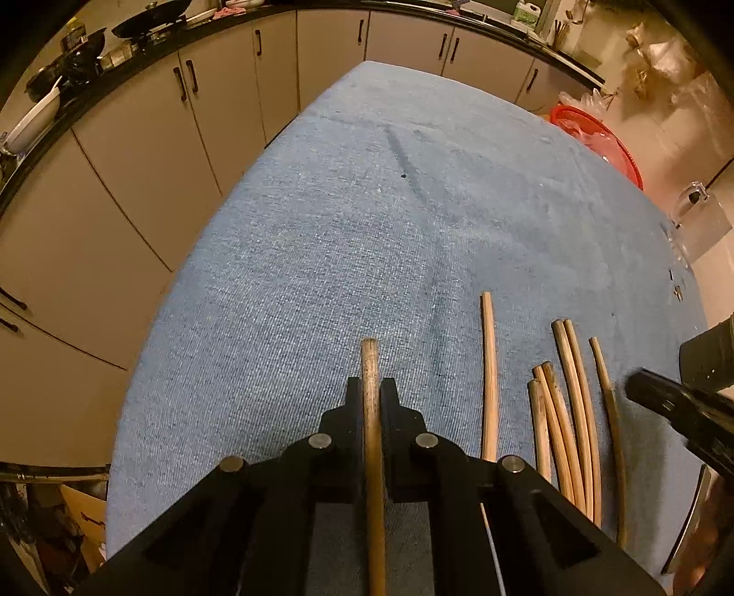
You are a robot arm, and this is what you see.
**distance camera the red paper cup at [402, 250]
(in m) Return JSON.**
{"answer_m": null}

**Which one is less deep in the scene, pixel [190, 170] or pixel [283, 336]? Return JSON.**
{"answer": "pixel [283, 336]"}

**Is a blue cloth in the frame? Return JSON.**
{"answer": true}

